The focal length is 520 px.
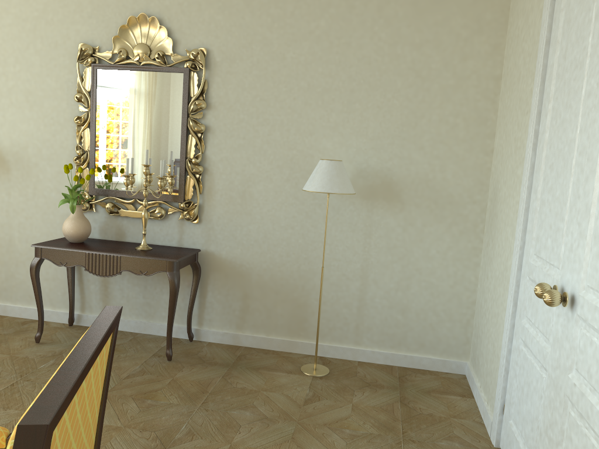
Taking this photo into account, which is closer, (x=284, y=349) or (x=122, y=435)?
(x=122, y=435)

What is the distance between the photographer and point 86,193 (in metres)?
4.25

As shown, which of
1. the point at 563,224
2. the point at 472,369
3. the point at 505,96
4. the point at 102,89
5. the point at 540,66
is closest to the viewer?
the point at 563,224

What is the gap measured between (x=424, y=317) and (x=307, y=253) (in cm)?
102

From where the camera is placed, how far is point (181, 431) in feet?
9.41

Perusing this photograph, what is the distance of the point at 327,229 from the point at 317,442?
1.65 metres

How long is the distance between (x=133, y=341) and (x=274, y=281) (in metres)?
1.23

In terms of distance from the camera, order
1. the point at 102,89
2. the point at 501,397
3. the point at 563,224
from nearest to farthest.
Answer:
the point at 563,224, the point at 501,397, the point at 102,89

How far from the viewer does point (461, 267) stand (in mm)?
3889

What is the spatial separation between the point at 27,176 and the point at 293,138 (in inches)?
90.7

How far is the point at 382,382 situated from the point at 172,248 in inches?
74.6

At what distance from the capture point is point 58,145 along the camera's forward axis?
14.1ft

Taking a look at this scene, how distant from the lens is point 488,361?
11.0ft

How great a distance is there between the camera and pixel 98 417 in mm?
1457

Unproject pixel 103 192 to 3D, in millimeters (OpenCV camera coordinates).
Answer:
(-1598, -260, 4223)

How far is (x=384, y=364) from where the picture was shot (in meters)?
4.04

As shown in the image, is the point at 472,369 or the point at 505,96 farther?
the point at 472,369

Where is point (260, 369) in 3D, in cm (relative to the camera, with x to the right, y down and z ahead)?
(-28, 106, 378)

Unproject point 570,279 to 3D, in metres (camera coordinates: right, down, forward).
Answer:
(1.09, 0.22, 2.09)

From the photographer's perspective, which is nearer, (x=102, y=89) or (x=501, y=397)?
(x=501, y=397)

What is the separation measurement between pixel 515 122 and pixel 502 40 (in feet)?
2.72

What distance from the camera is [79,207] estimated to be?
4.02 meters

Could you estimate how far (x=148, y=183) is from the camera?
4160 mm
